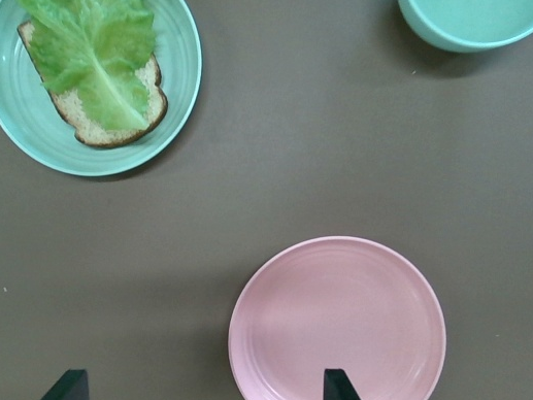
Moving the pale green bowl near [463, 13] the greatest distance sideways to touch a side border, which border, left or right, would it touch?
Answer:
Left
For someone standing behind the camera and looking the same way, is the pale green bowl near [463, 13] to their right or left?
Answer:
Right
